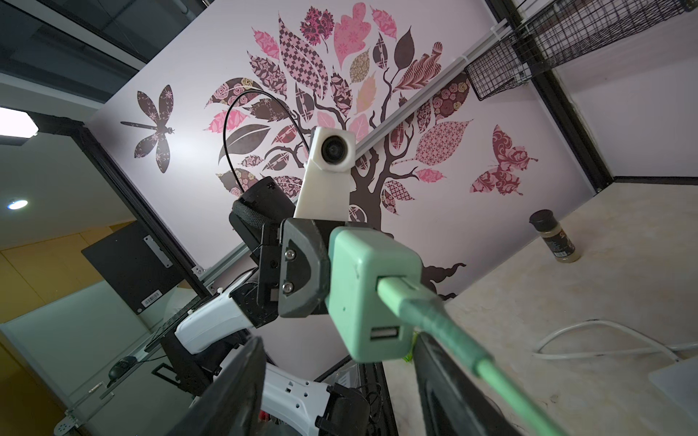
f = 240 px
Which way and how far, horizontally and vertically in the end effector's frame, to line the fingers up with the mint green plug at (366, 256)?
It's 0.9 centimetres right and 3.5 centimetres up in the gripper's frame.
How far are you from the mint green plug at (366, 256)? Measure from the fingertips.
About 3.7 centimetres straight-line.
